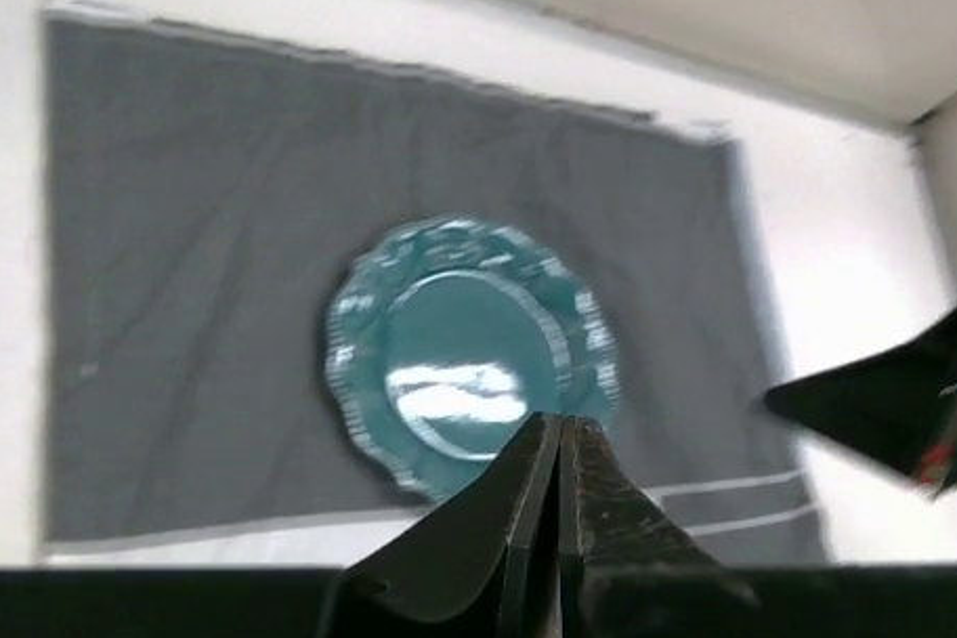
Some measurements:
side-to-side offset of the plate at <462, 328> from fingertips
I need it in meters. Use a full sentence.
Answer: The off-center distance of the plate at <462, 328> from the gripper centerline is 0.080 meters to the left.
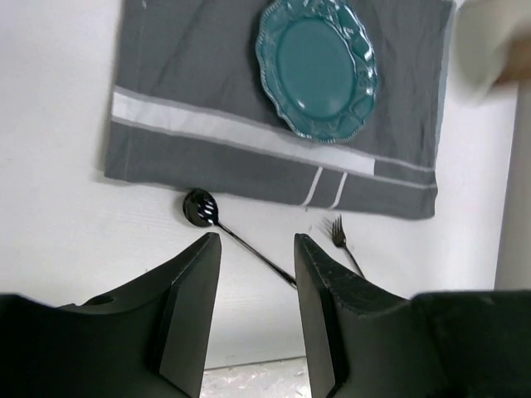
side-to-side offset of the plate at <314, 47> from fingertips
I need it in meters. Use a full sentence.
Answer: The off-center distance of the plate at <314, 47> from the gripper centerline is 0.069 meters to the right.
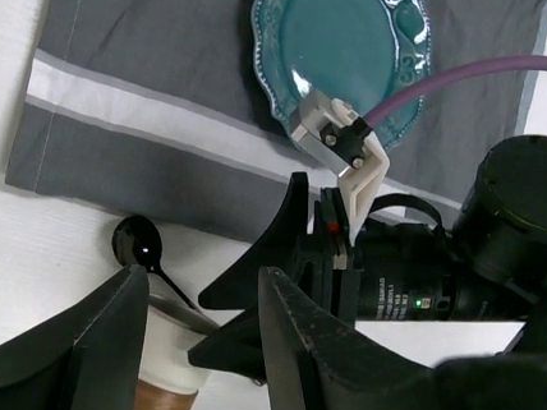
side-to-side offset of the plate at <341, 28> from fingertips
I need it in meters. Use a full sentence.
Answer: The off-center distance of the plate at <341, 28> from the gripper centerline is 0.115 meters to the right.
